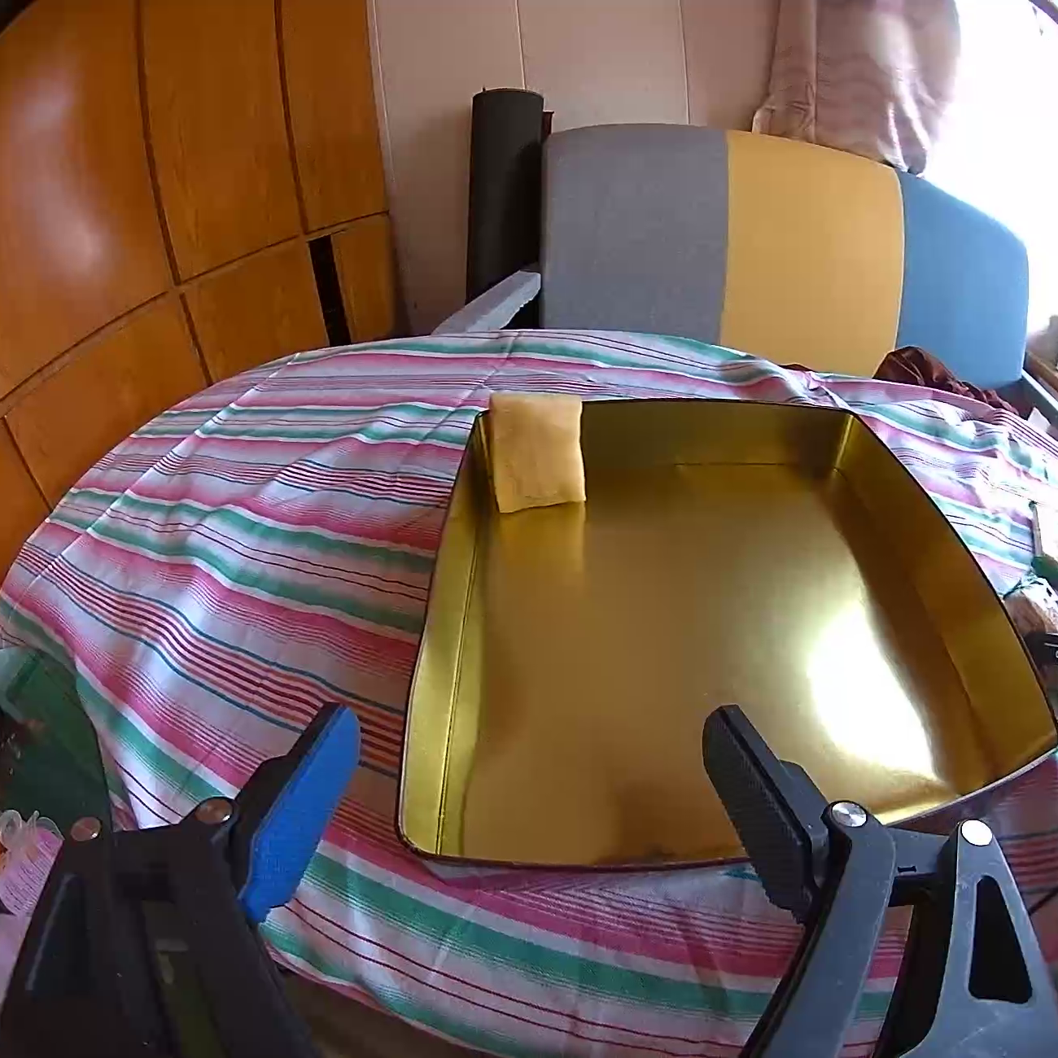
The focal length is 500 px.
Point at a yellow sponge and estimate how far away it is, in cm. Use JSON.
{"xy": [535, 453], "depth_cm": 29.4}
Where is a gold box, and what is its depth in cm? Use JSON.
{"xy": [757, 556], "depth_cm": 27.3}
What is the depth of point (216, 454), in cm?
43.4
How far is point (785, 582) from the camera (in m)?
0.257
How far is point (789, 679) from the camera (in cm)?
21.4
